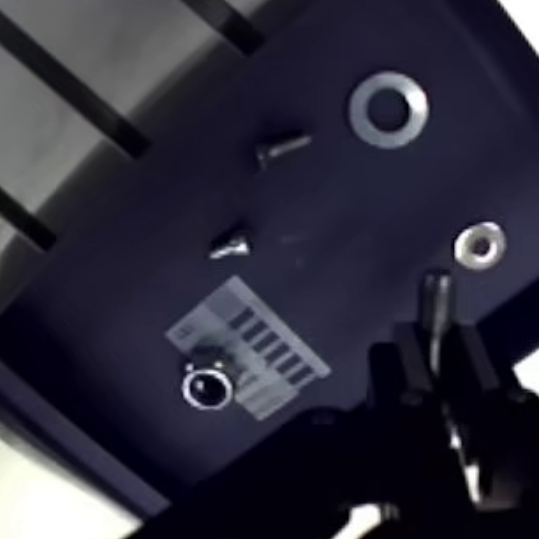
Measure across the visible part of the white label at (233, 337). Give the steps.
Physical size ≈ 4.9 cm
Opposite edges: (199, 303), (293, 397)
Size in the image = √((293 − 199)² + (397 − 303)²) = 133 px
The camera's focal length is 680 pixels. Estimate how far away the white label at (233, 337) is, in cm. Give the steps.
Distance = focal length × physical size / size in the image = 680 × 4.9 / 133 = 25.1 cm
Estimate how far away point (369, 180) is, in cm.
20.9
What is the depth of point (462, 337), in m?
0.165
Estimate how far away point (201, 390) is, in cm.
23.7
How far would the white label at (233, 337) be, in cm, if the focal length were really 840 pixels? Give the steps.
Distance = focal length × physical size / size in the image = 840 × 4.9 / 133 = 30.9 cm
